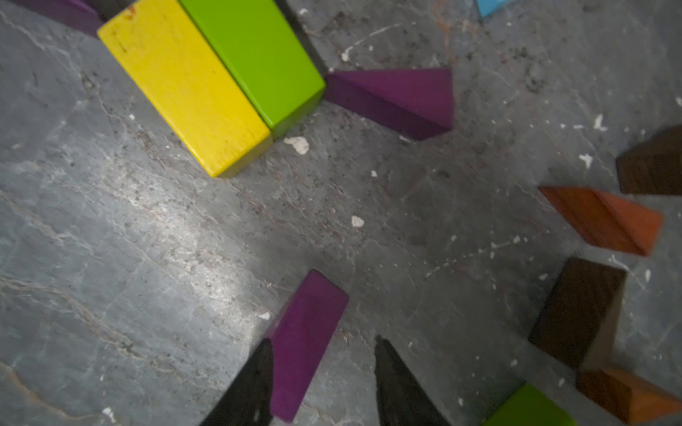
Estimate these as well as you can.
Operator: Between the spot at (149, 338) and the spot at (534, 91), which is at greater depth?
Robot: the spot at (534, 91)
Operator: In this photo, does the spot at (211, 187) lie less than 160 millimetres from the point the shot was taken from?
Robot: yes
Operator: What depth would a depth sensor at the camera report for the spot at (84, 250)?
Robot: 113 millimetres
Operator: Depth-wise, which is further back, the spot at (486, 140) or the spot at (498, 401)?
Robot: the spot at (498, 401)
Operator: Need depth of the spot at (173, 78) from the camera.
Robot: 87 millimetres
Operator: Using depth, how far is the spot at (173, 78) from the spot at (534, 91)?
Robot: 197 millimetres
Operator: How far are the spot at (211, 187) and the spot at (149, 338) from each other?
Robot: 79 millimetres
